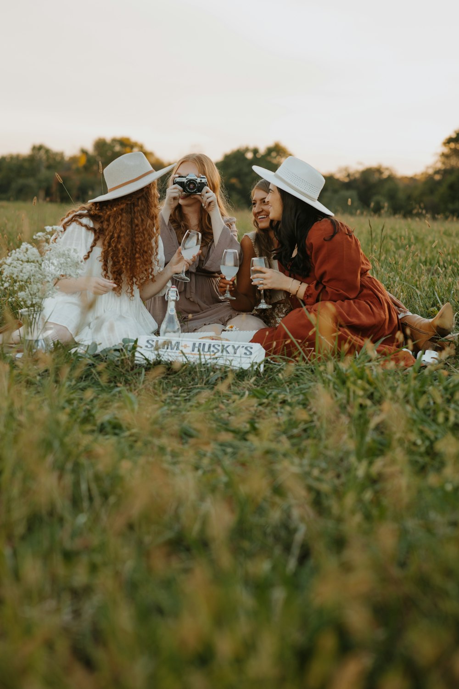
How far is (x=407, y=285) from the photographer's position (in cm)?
466

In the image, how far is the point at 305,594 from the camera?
4.39 ft

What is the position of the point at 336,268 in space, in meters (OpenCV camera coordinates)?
(0.65, -0.46, 3.46)

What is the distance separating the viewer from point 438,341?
147 inches

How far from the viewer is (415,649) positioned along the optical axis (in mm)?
1194

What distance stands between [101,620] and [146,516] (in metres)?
0.37

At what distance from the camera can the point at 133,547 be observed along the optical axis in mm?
1524

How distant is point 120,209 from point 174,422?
171cm

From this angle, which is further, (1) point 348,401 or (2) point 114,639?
(1) point 348,401

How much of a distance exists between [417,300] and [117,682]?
12.7 ft

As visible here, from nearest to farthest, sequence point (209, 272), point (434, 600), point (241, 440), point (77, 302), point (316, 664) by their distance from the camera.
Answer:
point (316, 664)
point (434, 600)
point (241, 440)
point (77, 302)
point (209, 272)

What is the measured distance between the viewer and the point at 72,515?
5.46ft

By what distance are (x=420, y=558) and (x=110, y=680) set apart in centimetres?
81

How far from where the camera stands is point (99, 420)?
2.26 metres

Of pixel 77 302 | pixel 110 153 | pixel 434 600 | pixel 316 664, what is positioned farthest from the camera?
pixel 110 153

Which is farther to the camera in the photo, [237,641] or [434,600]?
[434,600]

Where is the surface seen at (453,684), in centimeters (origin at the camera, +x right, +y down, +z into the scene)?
(46, 69, 117)

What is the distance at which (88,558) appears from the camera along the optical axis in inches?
58.6

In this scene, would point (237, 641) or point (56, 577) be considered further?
point (56, 577)

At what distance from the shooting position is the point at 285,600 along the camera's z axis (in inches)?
51.4

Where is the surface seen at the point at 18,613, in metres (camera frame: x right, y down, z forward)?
(-0.47, 0.60, 1.28)

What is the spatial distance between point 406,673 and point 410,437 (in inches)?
38.5

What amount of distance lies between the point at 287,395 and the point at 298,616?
1.50 meters
